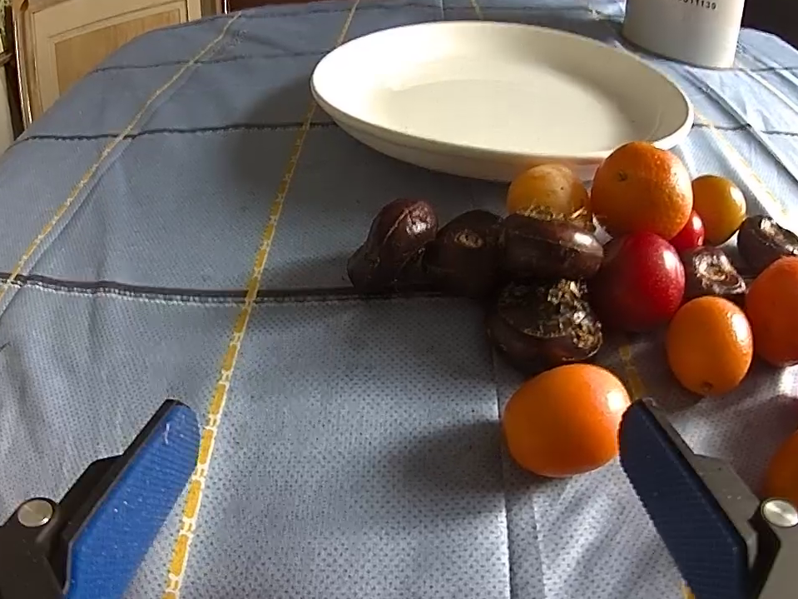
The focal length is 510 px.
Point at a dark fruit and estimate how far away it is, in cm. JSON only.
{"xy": [546, 325], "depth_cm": 17.4}
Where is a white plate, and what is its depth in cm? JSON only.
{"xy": [472, 99], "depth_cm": 35.4}
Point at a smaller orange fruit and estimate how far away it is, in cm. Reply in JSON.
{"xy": [560, 422], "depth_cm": 13.7}
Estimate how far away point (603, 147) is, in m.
0.297
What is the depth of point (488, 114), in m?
0.336
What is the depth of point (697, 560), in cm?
6.9
